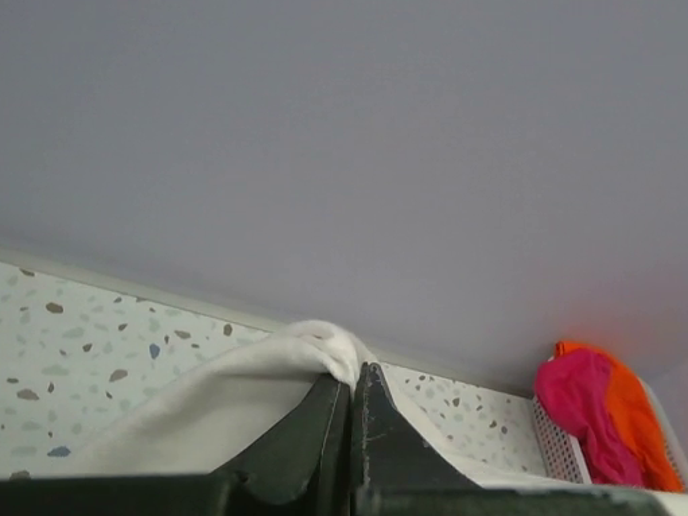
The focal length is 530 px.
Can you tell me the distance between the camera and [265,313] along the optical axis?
0.766 meters

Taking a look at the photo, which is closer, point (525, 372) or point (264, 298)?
point (264, 298)

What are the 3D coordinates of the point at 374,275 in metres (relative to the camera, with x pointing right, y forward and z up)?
(0.043, 0.719, -0.024)

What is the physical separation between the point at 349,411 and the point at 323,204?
0.532 meters

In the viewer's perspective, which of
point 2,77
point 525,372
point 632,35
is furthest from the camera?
point 525,372

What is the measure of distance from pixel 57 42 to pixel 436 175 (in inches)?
15.42

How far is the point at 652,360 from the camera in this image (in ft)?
2.886

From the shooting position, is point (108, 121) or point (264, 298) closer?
point (108, 121)

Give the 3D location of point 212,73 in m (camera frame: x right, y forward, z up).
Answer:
(-0.125, 0.519, 0.176)

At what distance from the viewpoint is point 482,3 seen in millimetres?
467

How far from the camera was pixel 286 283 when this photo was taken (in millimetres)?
730

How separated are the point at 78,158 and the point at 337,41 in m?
0.308

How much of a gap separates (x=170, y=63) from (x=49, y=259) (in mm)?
322

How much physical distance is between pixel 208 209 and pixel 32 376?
26.0cm

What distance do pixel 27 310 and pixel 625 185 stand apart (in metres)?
0.717

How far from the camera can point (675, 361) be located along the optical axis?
34.83 inches

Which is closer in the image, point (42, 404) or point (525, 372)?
point (42, 404)

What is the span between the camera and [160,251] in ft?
2.247

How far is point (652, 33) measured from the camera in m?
0.482

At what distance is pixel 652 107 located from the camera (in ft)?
1.758

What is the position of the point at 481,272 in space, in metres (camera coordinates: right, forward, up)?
(0.190, 0.716, -0.021)

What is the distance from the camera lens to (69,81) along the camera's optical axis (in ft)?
1.730

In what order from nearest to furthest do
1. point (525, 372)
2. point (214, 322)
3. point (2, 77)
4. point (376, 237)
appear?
point (2, 77) → point (376, 237) → point (214, 322) → point (525, 372)
